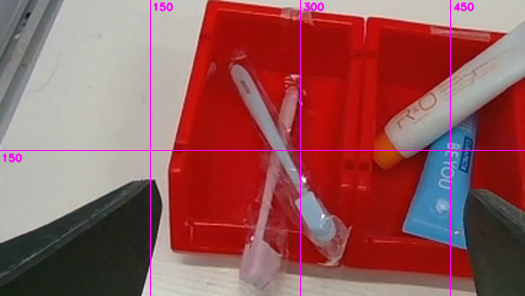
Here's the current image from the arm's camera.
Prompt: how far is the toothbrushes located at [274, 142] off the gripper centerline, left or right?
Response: About 3.8 centimetres left.

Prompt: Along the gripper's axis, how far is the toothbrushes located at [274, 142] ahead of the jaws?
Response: That'd be 18.0 centimetres.

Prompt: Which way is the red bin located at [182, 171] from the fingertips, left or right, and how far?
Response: It comes to 9.1 centimetres left.

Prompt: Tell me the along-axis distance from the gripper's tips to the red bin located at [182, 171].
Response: About 12.9 centimetres, forward only.

